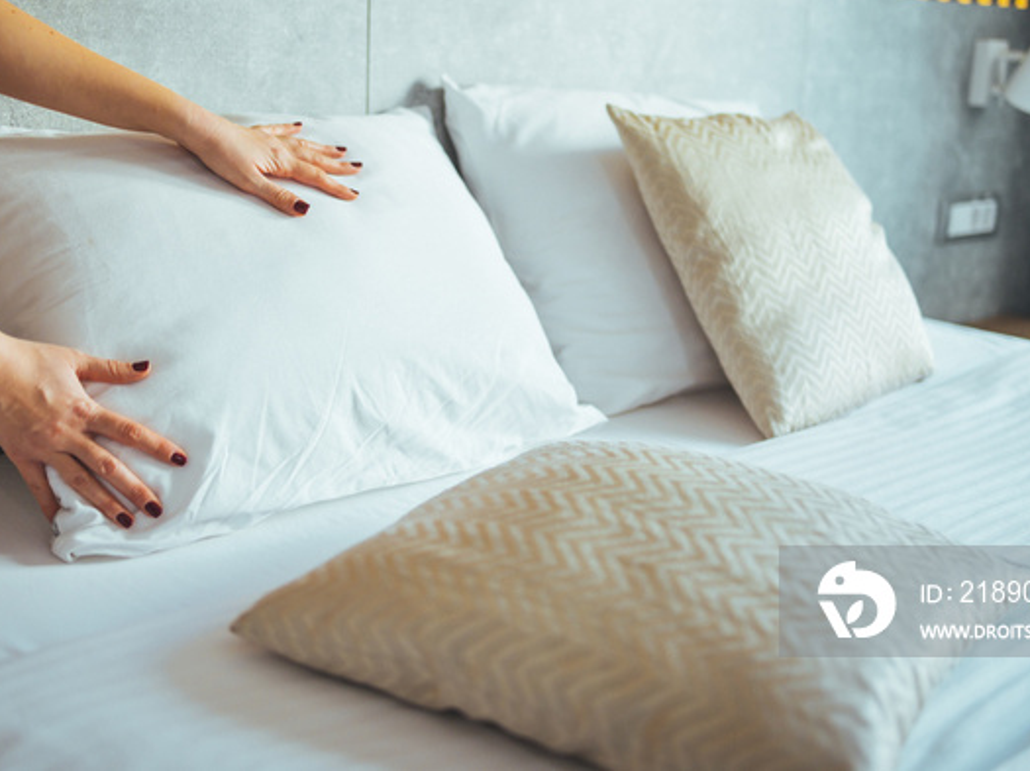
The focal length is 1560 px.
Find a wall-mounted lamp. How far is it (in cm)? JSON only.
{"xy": [1017, 81], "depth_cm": 271.2}
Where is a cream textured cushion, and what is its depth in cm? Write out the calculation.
Location: (777, 261)
Edges: (617, 108), (872, 395)
Apparent span = √((872 − 617)² + (395 − 108)²) = 384 px
True span ≈ 42.8 cm
Depth = focal length × true span ÷ apparent span = 1560 × 42.8 ÷ 384 = 173.9 cm
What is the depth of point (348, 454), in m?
1.452
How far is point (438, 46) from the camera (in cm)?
195.1
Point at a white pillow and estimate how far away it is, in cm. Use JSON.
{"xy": [254, 316], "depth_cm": 142.4}
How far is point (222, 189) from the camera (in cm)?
150.8
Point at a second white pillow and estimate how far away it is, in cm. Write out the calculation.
Location: (583, 236)
Edges: (509, 87), (662, 397)
Apparent span = √((662 − 509)² + (397 − 87)²) = 346 px
True span ≈ 40.2 cm
Depth = focal length × true span ÷ apparent span = 1560 × 40.2 ÷ 346 = 181.2 cm
